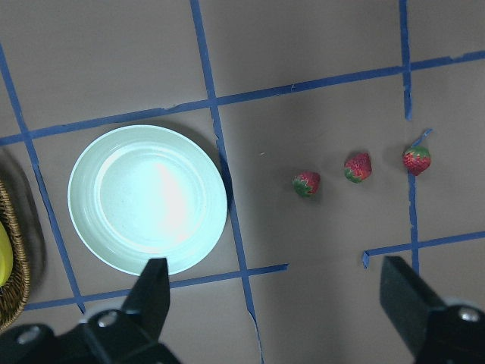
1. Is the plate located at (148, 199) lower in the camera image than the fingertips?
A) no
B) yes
A
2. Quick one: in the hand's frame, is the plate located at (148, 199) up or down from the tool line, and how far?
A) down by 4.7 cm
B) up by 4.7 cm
A
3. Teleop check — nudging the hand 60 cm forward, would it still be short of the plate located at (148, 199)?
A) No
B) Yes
A
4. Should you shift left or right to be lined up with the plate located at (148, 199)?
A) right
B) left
B
